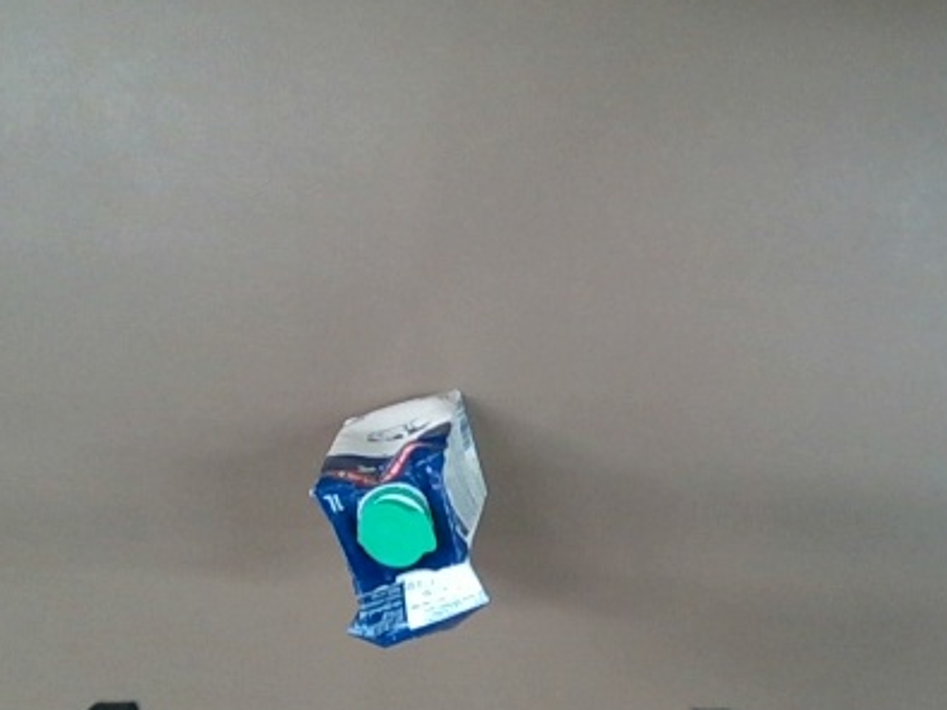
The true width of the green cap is 3 cm.
